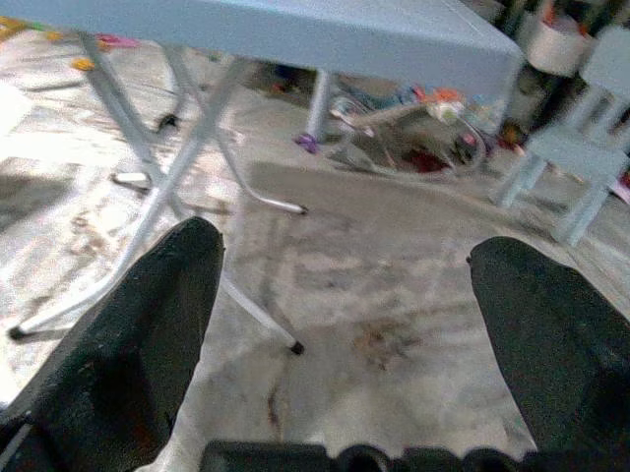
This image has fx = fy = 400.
the surface at [289, 236] depth estimate (mm)	1208
more distant: the surface at [385, 384] or the surface at [153, 323]	surface at [385, 384]
nearest to cam (the surface at [490, 288]|the surface at [36, 218])	surface at [490, 288]
